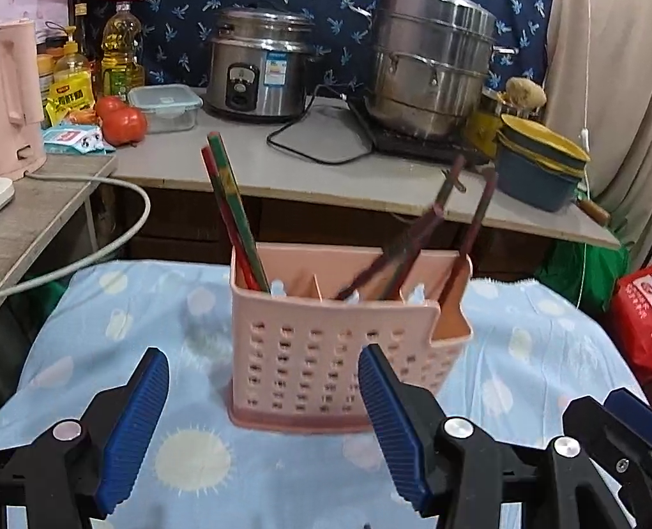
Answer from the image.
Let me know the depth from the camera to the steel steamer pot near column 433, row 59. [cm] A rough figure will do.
69 centimetres
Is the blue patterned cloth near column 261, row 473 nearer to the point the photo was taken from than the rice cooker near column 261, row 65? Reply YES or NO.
YES
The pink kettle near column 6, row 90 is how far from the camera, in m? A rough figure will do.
0.36 metres
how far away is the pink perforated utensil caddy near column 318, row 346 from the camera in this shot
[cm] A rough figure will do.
26 centimetres
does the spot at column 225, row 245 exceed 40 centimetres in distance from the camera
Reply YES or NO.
YES
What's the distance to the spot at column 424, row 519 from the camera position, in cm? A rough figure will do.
26 centimetres
